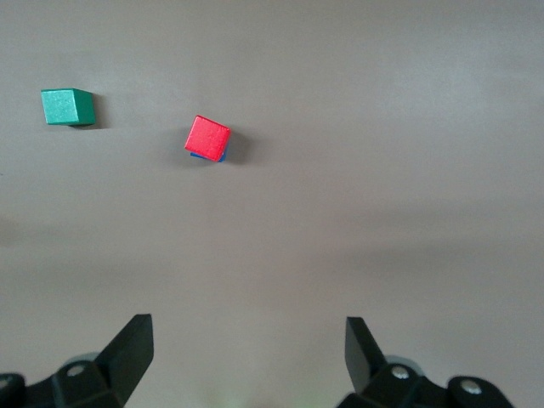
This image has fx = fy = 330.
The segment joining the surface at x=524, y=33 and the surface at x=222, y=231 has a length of 59.0 centimetres.
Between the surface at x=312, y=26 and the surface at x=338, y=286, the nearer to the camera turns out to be the surface at x=312, y=26.
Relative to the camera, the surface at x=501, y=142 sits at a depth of 55.7 centimetres.
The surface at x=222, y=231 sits 57.5 centimetres from the camera.
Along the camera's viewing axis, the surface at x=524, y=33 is 52.4 centimetres out.
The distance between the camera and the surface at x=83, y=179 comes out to 55.1 centimetres.
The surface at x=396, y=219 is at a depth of 57.9 centimetres.
